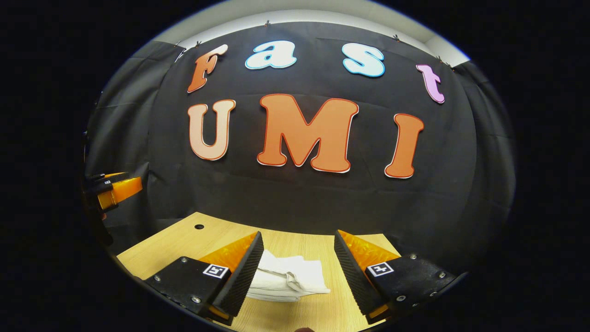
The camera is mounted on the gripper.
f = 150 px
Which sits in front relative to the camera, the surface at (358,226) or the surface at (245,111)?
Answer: the surface at (245,111)
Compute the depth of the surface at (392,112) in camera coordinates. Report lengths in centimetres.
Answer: about 45 cm
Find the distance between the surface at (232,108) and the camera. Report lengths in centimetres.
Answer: about 51 cm
